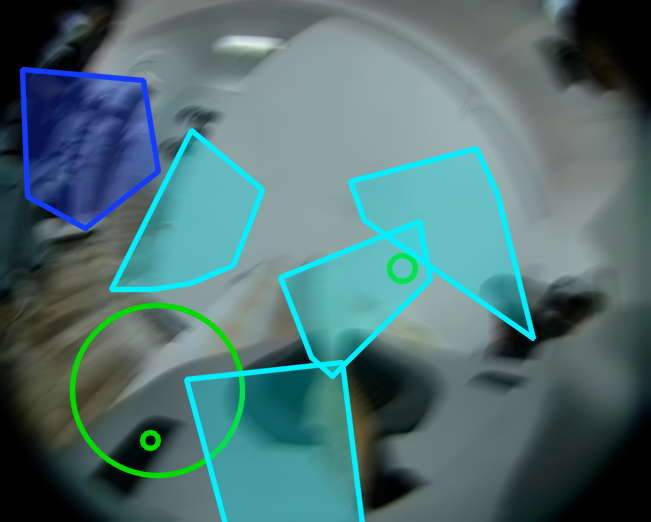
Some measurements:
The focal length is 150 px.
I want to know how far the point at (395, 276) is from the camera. 649 millimeters.
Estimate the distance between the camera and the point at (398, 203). 580 millimeters.
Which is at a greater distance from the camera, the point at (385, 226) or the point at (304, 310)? The point at (385, 226).
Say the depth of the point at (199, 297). 605 millimeters.
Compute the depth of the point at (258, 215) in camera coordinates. 554 millimeters.
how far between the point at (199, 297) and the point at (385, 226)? 914 millimeters.
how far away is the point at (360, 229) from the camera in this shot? 595 millimeters.
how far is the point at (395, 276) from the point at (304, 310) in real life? 478 millimeters.
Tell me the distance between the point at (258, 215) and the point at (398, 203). 565 millimeters.
